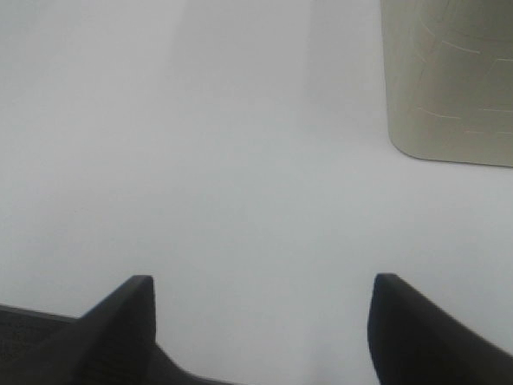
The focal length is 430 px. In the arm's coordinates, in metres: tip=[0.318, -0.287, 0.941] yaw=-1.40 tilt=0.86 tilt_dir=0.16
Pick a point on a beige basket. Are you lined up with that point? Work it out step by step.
Beige basket: at (461, 78)
Where the gripper would land if it went straight down: (248, 380)
Gap right in the picture ≈ 0.151 m
Gap up in the picture ≈ 0.193 m
Picture right, in the arm's axes = (cos(yaw), sin(yaw)) = (cos(-1.40), sin(-1.40)) = (0.170, -0.985)
Picture up, in the arm's axes = (-sin(yaw), cos(yaw)) = (0.985, 0.170)
Move = gap right * picture right + gap up * picture up = 0.151 * (0.170, -0.985) + 0.193 * (0.985, 0.170) = (0.216, -0.116) m
Target = tip + move = (0.318, -0.287) + (0.216, -0.116) = (0.534, -0.403) m
Distance to move = sqrt(0.216^2 + (-0.116)^2) = 0.245 m
Lined up (within 0.02 m)? 0.245 >= 0.02, so no
